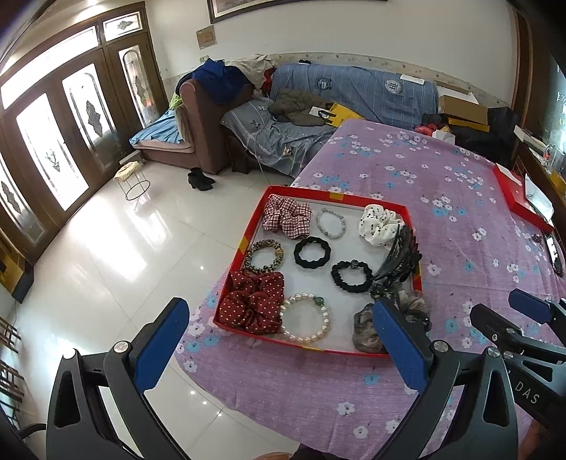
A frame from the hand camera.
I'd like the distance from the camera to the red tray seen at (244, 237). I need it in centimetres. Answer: The depth is 32.6 cm.
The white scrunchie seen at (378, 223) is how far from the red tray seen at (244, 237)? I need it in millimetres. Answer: Straight line: 209 mm.
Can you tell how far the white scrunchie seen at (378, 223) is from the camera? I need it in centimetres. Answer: Its depth is about 31.5 cm.
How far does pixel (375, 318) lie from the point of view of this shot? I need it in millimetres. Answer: About 105 mm.
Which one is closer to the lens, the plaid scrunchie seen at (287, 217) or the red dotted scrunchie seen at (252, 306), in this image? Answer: The red dotted scrunchie, I think.
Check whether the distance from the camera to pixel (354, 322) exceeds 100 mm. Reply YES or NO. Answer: YES
